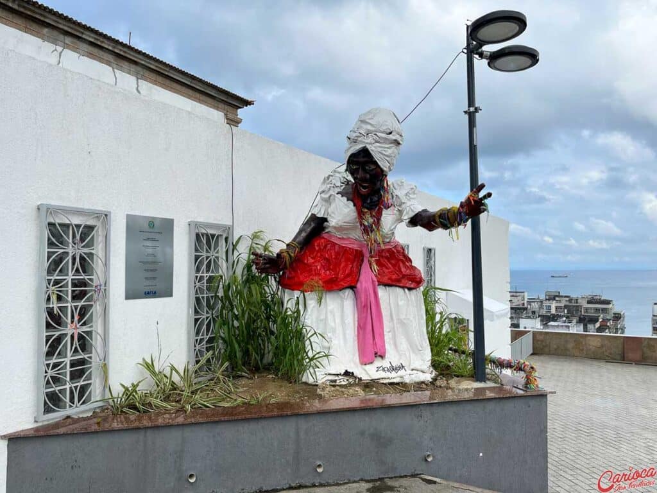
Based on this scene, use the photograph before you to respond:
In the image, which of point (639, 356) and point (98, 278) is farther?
point (639, 356)

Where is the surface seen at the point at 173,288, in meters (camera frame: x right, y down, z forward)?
(-1.15, 0.31, 3.74)

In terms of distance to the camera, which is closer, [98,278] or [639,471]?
[98,278]

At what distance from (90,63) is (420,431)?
896cm

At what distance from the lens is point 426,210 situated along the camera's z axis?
4.12 meters

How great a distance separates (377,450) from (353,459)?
18 centimetres

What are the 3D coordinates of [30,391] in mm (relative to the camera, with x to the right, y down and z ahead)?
(-1628, 790, 2758)

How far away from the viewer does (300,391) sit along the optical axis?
3715 millimetres

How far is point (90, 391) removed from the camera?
10.3 ft

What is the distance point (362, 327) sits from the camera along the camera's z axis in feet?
13.1

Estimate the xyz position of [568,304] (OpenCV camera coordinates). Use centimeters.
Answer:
(1526, 369, 3206)

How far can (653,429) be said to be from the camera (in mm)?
5641

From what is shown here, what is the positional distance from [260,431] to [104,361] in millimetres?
1073

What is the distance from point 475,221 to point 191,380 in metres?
2.48

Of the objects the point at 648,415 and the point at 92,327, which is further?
the point at 648,415

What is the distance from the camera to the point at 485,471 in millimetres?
3643

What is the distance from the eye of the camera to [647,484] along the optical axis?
415 cm

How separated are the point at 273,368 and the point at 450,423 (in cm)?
147

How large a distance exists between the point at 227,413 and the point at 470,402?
1713 mm

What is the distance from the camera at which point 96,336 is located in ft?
10.3

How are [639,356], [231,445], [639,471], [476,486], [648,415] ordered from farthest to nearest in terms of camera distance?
1. [639,356]
2. [648,415]
3. [639,471]
4. [476,486]
5. [231,445]

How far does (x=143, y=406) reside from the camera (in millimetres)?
3199

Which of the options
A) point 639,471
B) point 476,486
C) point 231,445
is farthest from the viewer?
point 639,471
